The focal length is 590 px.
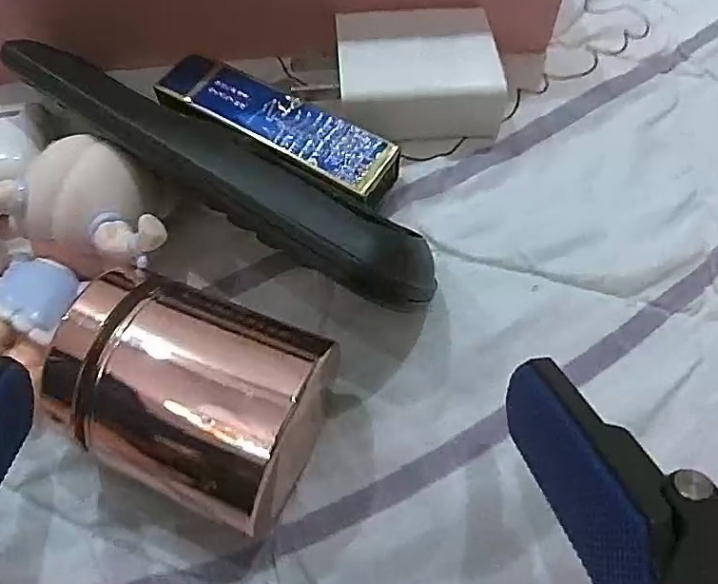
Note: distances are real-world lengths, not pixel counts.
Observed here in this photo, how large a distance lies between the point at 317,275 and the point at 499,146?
7.0 cm

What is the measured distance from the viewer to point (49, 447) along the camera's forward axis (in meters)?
0.134

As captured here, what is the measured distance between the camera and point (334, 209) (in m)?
0.124

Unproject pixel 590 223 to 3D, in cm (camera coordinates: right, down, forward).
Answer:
(6.8, -1.8, 16.2)

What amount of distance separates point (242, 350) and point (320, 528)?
0.050m

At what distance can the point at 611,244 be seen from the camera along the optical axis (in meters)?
0.159

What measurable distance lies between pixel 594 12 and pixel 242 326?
0.183 m

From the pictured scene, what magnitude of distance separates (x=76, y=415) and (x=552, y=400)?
9.1cm

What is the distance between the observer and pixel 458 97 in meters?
0.160

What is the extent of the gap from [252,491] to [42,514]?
6.7cm

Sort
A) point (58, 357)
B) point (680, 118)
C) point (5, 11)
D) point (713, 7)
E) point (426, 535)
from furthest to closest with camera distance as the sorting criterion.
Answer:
point (713, 7), point (680, 118), point (5, 11), point (426, 535), point (58, 357)

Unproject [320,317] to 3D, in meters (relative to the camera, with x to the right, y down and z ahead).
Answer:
(-0.010, 0.006, 0.151)

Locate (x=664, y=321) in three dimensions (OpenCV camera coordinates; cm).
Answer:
(8.6, 1.1, 15.0)

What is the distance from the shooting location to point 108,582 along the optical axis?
120mm

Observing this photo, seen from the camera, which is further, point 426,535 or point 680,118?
point 680,118

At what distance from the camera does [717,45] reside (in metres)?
0.194

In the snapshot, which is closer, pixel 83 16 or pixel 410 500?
pixel 410 500

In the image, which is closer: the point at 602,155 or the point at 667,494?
the point at 667,494

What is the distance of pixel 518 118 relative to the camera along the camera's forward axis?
0.178 metres

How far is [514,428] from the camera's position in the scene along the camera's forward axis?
11.9cm

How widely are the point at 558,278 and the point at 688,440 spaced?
5.9 centimetres

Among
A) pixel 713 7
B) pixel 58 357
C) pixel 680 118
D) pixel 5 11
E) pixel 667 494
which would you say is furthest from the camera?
pixel 713 7

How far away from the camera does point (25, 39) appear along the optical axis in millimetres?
166
